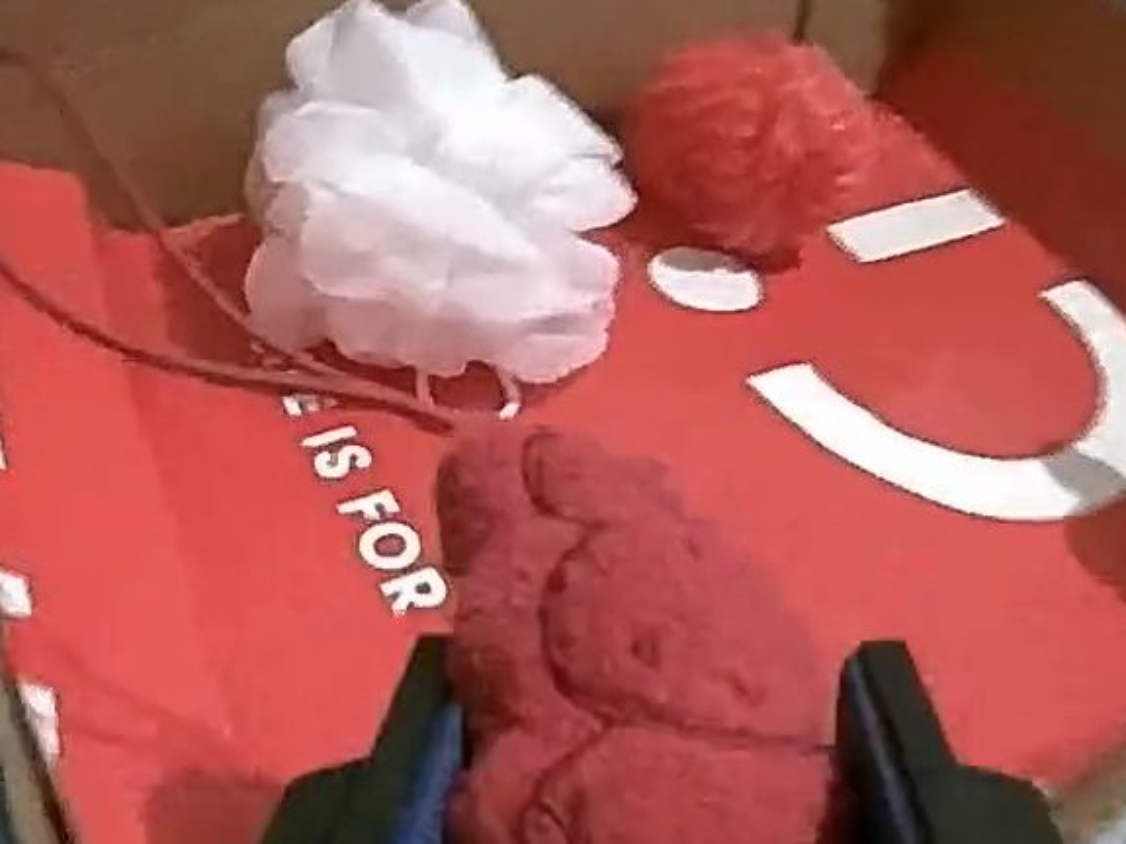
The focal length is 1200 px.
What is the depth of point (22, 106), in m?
0.272
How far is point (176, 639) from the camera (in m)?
0.205
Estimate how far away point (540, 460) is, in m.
0.123
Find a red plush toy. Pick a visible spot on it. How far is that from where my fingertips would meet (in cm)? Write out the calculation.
Where the fingertips would meet: at (657, 684), depth ≈ 13.1 cm
Red plush toy: at (651, 819), depth ≈ 9.3 cm
Forward = object depth - fingertip depth = 9.3 - 13.1 = -3.8 cm
Right of the fingertips ≈ 0.0 cm
Down from the fingertips ≈ 0.2 cm
Straight-line distance = √(forward² + right² + down²) = √((-3.8)² + 0.0² + 0.2²) = 3.8 cm
